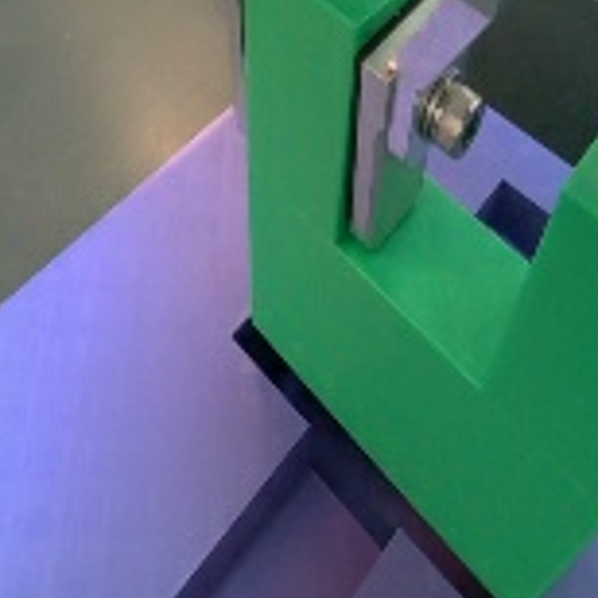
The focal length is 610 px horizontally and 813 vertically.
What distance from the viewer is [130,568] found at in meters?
0.164

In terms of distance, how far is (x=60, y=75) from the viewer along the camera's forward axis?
0.337 m

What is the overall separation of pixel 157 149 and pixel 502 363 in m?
0.233

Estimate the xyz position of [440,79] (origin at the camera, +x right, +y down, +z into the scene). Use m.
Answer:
(0.026, -0.030, 0.111)

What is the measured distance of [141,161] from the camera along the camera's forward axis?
308 mm

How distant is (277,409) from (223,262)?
0.048m

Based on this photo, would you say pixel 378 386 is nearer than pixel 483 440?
No

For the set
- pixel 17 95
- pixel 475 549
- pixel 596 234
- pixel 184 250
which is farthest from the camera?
pixel 17 95

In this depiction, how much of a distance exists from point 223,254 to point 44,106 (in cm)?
17.2

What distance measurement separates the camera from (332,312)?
16.0 cm

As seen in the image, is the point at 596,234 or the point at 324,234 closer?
the point at 596,234

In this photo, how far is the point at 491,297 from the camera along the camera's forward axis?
14.1 cm

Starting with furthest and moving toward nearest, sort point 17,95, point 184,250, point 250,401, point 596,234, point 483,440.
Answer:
point 17,95
point 184,250
point 250,401
point 483,440
point 596,234

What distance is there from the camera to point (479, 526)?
0.154m

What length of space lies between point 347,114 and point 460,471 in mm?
72

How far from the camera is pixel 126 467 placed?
177 millimetres

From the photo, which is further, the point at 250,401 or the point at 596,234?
the point at 250,401

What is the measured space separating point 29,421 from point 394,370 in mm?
111

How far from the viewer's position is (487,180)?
0.231 meters

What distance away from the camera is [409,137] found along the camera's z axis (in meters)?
0.117

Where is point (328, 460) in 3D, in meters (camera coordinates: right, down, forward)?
(0.010, 0.042, 0.211)

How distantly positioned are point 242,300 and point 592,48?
20.6cm

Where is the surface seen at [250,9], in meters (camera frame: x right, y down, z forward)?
(-0.010, -0.046, 0.127)
